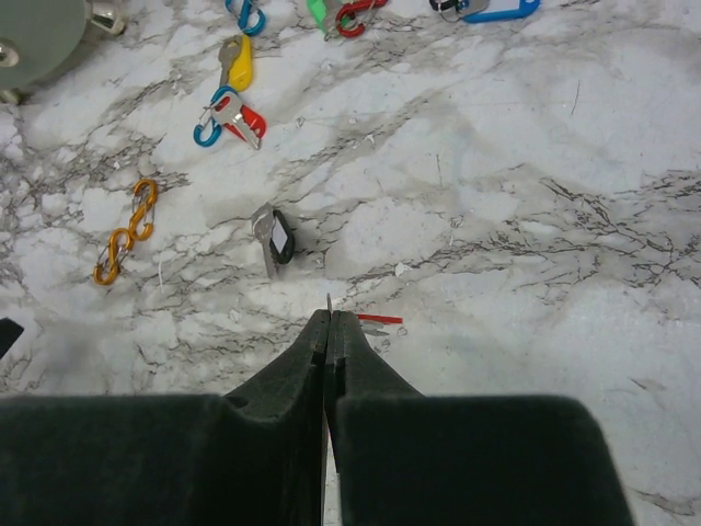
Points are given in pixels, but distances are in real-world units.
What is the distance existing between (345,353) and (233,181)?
0.252 m

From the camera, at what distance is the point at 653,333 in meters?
0.205

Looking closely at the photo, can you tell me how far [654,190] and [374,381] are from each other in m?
0.208

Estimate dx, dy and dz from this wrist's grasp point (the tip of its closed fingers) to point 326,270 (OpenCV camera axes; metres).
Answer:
(-0.010, -0.015, 0.130)

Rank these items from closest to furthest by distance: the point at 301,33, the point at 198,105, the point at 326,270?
1. the point at 326,270
2. the point at 301,33
3. the point at 198,105

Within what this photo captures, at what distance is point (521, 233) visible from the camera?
0.237 metres

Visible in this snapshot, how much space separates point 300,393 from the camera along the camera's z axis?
78mm

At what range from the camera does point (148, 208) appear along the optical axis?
1.147 ft

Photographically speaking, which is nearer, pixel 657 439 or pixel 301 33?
pixel 657 439

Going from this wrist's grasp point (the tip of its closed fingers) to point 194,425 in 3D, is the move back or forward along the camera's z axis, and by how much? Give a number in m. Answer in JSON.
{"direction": "back", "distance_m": 0.117}

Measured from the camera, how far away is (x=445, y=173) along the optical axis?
260 millimetres

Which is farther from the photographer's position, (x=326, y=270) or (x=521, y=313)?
(x=326, y=270)

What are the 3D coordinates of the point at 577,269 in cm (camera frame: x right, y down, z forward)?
(11.7, 0.2, 22.3)

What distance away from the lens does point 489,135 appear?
10.00 inches

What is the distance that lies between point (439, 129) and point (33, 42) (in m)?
0.377

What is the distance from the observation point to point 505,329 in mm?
232

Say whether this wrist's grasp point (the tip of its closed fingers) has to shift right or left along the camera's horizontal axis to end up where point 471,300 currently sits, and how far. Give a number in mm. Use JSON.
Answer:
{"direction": "right", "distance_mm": 73}

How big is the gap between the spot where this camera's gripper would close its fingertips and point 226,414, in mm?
116

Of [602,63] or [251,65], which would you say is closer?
[602,63]

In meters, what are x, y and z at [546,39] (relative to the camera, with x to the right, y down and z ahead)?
(0.114, -0.132, 0.251)

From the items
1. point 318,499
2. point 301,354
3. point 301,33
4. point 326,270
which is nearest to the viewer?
point 318,499

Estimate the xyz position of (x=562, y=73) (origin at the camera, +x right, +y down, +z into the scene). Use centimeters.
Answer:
(12.0, -10.9, 24.4)

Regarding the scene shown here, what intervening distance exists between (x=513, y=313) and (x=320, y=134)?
0.174m

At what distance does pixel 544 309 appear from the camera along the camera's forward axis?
0.741ft

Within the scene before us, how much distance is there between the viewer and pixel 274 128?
31.6 centimetres

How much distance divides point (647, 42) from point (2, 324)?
0.417 meters

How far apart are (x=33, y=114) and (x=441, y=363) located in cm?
48.0
